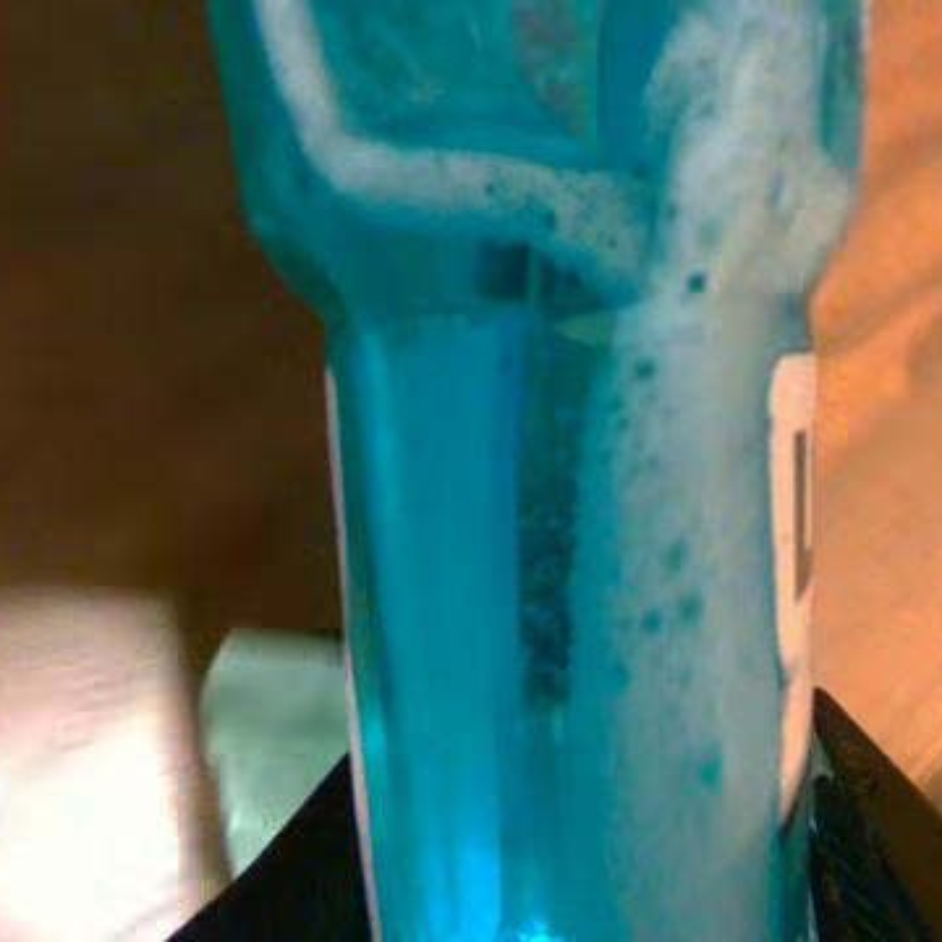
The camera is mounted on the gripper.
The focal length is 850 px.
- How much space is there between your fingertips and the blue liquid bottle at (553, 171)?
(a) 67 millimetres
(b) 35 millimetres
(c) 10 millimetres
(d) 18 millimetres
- a
